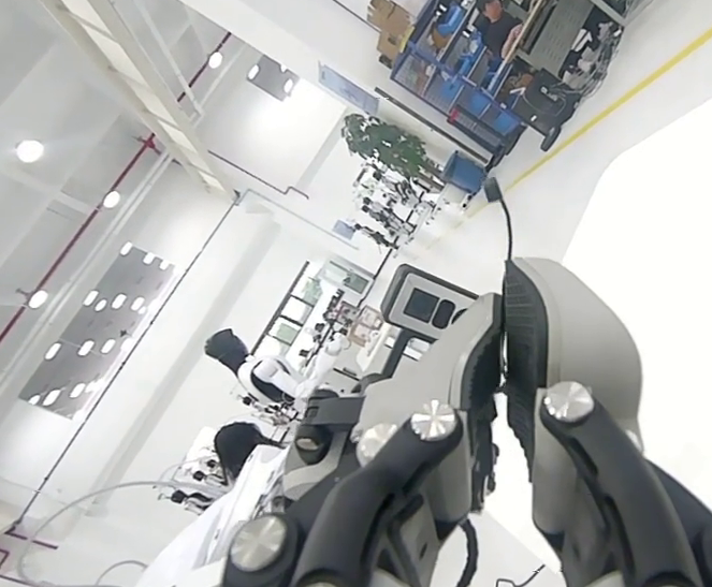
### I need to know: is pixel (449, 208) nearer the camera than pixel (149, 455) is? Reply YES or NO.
YES

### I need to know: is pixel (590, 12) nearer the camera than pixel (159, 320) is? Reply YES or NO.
YES

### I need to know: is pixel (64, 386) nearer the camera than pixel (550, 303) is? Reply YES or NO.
NO

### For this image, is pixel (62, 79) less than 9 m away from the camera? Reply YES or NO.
YES

